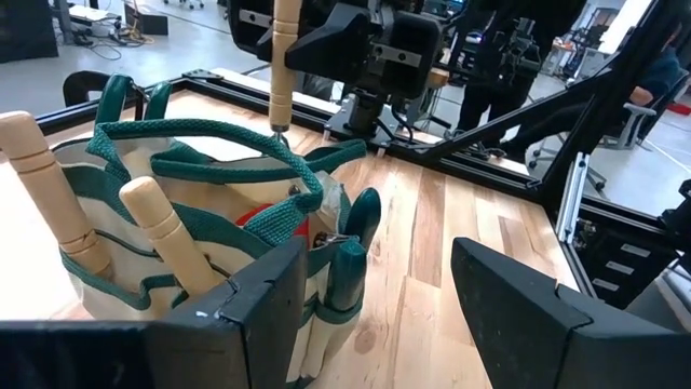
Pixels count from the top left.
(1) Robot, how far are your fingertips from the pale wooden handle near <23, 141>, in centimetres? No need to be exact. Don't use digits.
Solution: Fourteen centimetres.
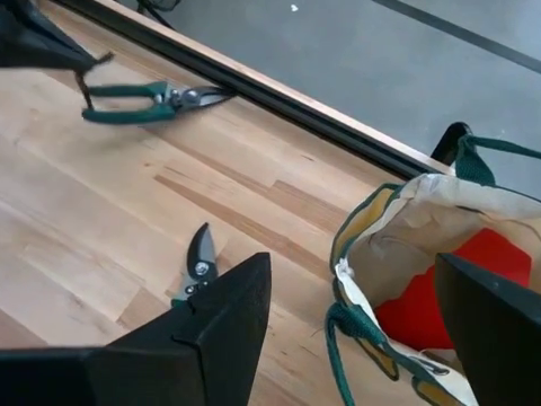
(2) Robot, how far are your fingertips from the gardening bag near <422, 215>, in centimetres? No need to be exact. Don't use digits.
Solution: Twenty-one centimetres.
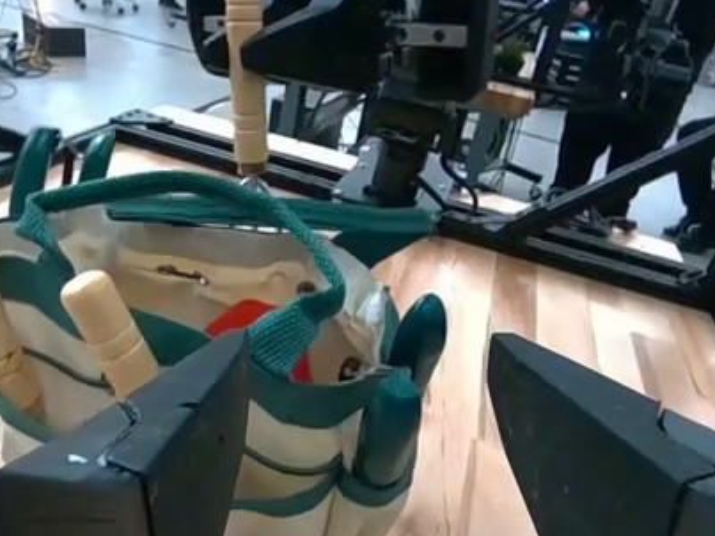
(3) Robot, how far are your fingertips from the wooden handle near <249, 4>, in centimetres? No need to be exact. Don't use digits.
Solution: Twenty-one centimetres.
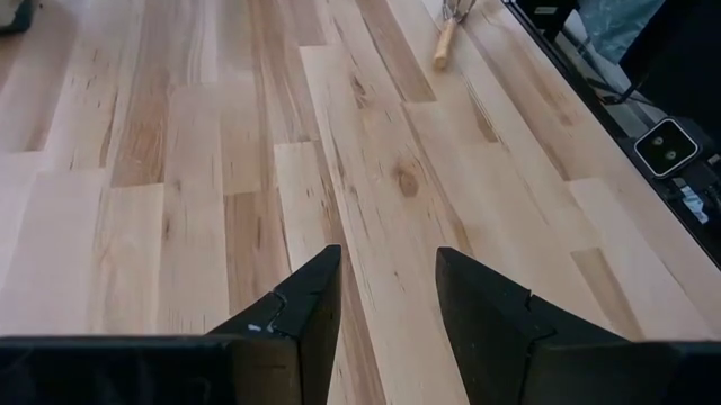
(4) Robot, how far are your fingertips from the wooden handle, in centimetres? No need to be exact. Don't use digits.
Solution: Forty-three centimetres.
